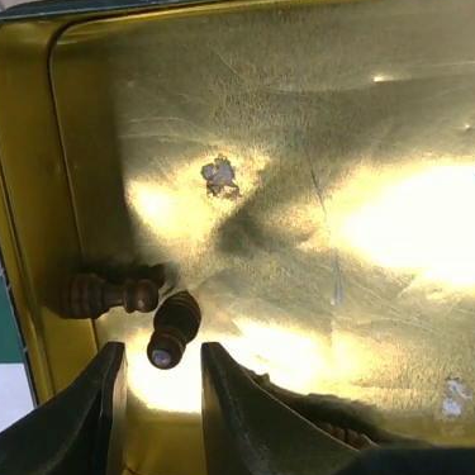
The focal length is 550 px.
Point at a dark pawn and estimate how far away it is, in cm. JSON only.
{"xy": [179, 316], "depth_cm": 17.7}
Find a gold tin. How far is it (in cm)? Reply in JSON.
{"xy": [428, 284], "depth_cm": 16.9}
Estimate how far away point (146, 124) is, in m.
0.168
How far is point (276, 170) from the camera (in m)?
0.165
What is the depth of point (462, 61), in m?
0.144
